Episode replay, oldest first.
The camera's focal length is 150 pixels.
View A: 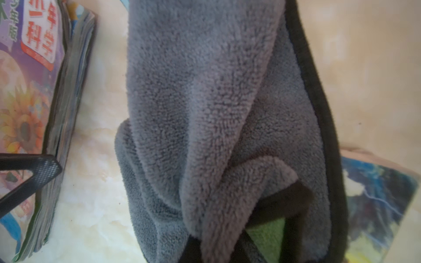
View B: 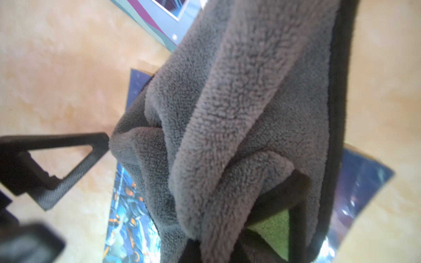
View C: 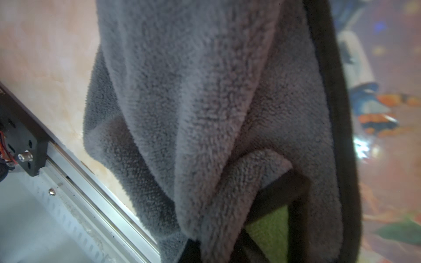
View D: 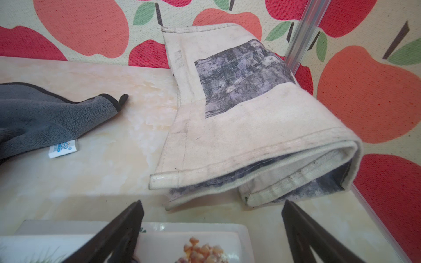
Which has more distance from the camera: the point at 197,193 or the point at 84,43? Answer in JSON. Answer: {"answer": "point at 84,43"}
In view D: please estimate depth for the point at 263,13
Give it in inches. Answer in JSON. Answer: {"answer_in": 13.7}
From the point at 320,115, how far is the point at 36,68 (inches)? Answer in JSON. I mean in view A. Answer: {"answer_in": 9.5}
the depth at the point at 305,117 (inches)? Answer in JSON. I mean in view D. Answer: {"answer_in": 5.6}
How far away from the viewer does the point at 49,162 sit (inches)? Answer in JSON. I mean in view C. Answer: {"answer_in": 7.1}
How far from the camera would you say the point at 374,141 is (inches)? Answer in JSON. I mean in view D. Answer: {"answer_in": 9.5}
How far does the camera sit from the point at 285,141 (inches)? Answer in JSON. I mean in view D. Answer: {"answer_in": 5.2}
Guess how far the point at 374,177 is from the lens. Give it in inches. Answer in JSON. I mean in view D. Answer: {"answer_in": 9.4}
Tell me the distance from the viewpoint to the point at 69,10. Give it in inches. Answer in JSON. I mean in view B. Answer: {"answer_in": 5.8}
